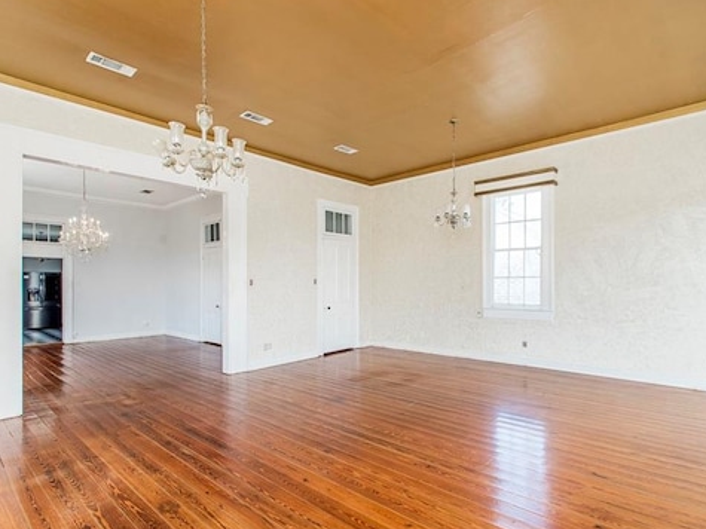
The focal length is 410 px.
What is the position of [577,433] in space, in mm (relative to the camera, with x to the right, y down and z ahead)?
(1914, 1436, 3312)

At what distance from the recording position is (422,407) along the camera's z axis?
4.11 metres

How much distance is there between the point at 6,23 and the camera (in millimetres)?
3317

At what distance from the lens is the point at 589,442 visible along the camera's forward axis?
313 cm

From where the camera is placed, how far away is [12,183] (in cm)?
414

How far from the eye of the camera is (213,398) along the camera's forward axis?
4.57m

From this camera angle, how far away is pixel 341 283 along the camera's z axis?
765cm

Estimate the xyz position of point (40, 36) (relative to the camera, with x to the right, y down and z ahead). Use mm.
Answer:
(-2515, -1839, 3465)

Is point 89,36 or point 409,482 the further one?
point 89,36

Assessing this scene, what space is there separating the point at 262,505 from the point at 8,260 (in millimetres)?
3602

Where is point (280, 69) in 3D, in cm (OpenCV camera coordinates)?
(-67, -182, 389)

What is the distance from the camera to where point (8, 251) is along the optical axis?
4085mm

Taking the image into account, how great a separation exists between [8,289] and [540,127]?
6287 millimetres

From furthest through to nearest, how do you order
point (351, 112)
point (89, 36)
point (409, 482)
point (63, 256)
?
point (63, 256), point (351, 112), point (89, 36), point (409, 482)

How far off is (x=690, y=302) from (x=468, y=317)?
9.53ft

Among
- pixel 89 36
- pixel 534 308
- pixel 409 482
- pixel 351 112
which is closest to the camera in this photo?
pixel 409 482

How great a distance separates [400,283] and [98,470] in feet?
18.5

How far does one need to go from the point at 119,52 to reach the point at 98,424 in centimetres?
332

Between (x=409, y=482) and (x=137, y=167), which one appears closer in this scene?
(x=409, y=482)

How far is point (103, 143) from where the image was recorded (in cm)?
473

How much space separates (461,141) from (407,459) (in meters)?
4.54

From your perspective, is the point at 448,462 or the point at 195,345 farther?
the point at 195,345

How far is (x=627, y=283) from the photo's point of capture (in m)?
5.05
